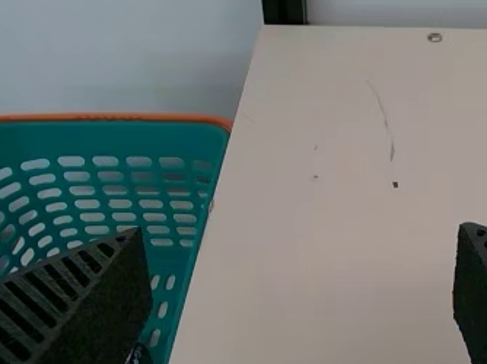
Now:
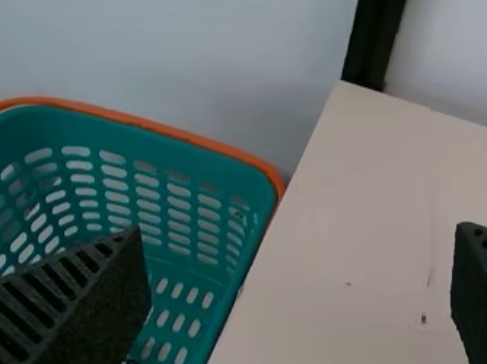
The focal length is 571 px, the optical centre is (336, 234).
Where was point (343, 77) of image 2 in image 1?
[266, 22]
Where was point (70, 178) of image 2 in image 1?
[37, 195]
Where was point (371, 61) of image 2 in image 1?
out of view
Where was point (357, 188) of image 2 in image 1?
[303, 102]
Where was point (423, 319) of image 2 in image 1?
[394, 187]
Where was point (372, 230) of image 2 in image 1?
[325, 131]
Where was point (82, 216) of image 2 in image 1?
[60, 235]
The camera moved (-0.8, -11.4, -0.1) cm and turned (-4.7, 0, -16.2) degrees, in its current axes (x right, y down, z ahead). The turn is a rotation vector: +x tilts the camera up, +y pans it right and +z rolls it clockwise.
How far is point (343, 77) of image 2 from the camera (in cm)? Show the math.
Same point in image 1: (266, 22)
Lens distortion: small
Corrected for the turn = (266, 22) rotated by (4.7, 0, 16.2) degrees = (334, -44)
Disparity in y = -44 - 77 = -121 px
Pixels from centre = -44 - 234 = -278 px
Depth = (focal length · move down - pixels from centre · move ahead) / disparity = (571 · (-11.4) - (-278) · (-0.1)) / (-121) = (-6509.4 - 27.8) / (-121) = -6537.2 / (-121) = 54.0 cm
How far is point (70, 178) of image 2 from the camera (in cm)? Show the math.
Same point in image 1: (37, 195)
Lens distortion: small
Corrected for the turn = (37, 195) rotated by (4.7, 0, 16.2) degrees = (62, 65)
Disparity in y = 65 - 178 = -113 px
Pixels from centre = 65 - 234 = -169 px
Depth = (focal length · move down - pixels from centre · move ahead) / disparity = (571 · (-11.4) - (-169) · (-0.1)) / (-113) = (-6509.4 - 16.9) / (-113) = -6526.3 / (-113) = 57.8 cm
